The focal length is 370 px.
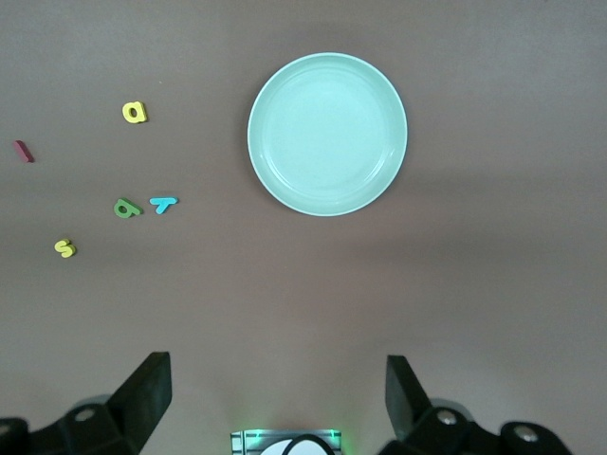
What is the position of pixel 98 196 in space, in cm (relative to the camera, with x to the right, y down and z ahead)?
(-28.3, -4.4, 49.6)

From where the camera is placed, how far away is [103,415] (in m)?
0.105

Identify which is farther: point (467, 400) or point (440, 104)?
point (467, 400)

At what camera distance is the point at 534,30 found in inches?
17.46

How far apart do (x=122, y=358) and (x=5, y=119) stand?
38.1 cm

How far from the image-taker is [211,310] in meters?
0.563

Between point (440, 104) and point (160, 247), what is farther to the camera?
point (160, 247)

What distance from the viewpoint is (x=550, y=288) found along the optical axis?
22.32 inches

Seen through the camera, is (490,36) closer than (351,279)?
Yes

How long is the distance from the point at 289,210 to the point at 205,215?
11.7cm

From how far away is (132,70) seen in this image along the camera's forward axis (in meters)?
0.444

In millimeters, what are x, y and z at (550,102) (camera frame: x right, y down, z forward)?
(318, -164, 472)

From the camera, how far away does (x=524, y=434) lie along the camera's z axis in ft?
0.309

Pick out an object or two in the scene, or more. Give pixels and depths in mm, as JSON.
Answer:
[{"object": "green plate", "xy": [326, 134], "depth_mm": 473}]

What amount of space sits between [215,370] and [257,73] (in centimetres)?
46.0

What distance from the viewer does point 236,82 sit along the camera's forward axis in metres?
0.453

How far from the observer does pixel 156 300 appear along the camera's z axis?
0.553 m

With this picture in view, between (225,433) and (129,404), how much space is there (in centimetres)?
62.8
